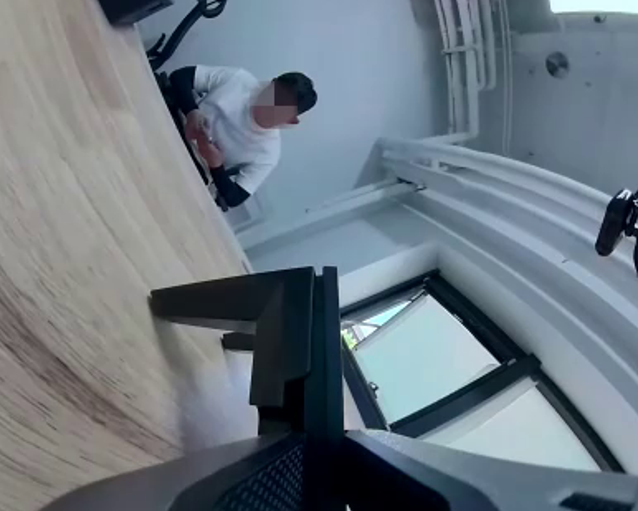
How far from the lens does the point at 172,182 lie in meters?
0.251

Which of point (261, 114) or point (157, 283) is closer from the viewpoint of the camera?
point (157, 283)

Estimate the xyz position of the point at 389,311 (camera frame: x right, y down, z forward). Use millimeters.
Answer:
(498, 387, 1688)

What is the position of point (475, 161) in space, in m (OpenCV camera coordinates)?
(0.882, -0.578, 1.307)

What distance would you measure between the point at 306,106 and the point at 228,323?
3.488 feet

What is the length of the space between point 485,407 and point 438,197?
5.018ft

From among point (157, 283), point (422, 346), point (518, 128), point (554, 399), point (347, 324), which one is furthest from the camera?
point (518, 128)

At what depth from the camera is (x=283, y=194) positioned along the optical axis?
7.609 ft

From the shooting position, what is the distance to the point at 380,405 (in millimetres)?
1274

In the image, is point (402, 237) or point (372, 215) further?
point (372, 215)

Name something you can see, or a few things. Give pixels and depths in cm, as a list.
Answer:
- black handset [293, 334]: 10.6 cm

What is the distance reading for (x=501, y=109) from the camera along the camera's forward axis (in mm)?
1892

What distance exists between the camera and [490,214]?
1300 mm

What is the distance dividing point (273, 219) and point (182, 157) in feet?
6.063

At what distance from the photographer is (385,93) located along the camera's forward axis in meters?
2.149

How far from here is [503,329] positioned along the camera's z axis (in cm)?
116.8

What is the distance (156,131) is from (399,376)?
1.583m

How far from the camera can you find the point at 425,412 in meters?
0.918
